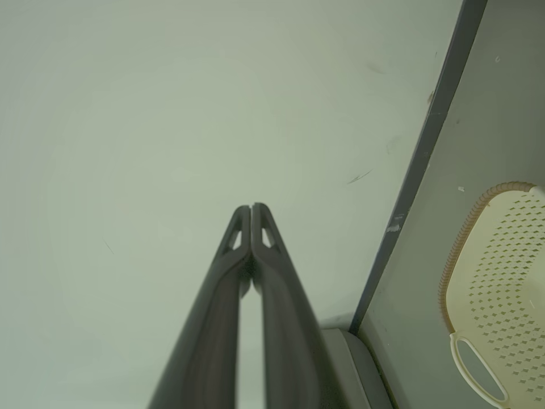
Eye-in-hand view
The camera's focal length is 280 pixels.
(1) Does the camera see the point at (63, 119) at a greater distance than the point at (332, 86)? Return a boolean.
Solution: false
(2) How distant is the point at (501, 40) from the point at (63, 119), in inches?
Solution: 27.7 inches
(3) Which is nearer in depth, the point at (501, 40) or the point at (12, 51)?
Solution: the point at (12, 51)
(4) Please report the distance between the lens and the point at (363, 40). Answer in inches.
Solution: 19.4 inches
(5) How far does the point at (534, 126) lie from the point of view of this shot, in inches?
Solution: 16.9 inches
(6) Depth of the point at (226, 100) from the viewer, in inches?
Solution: 18.8 inches
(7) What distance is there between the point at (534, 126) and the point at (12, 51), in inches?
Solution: 30.3 inches
